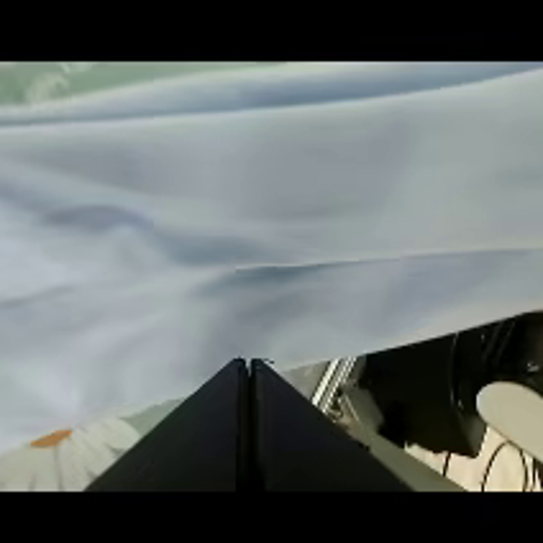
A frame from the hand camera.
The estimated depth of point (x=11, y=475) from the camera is 26 centimeters.
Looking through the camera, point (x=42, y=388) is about 27 centimeters away.
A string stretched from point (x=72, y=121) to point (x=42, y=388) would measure 12 centimeters.
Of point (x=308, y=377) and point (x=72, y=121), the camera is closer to point (x=72, y=121).
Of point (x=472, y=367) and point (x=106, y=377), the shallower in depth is point (x=106, y=377).
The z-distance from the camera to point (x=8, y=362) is 26 centimeters.
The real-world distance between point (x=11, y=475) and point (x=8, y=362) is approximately 5 centimeters.
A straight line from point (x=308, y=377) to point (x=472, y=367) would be 12 centimeters long.
